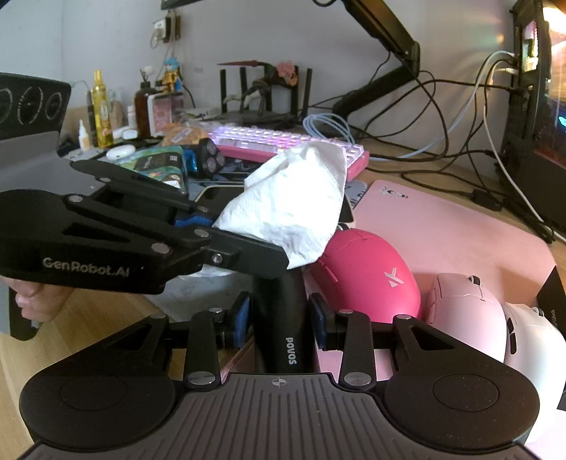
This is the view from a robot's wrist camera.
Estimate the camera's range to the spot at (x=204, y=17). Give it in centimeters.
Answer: About 62.9 centimeters from the camera.
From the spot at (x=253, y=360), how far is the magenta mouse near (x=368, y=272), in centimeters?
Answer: Close to 8.1 centimeters.
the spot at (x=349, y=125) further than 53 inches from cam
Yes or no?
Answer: No
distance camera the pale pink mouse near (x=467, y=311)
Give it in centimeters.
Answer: Maybe 11.9 centimeters.
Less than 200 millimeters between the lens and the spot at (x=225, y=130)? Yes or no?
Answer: No
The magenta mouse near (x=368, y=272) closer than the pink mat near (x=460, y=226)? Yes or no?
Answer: Yes
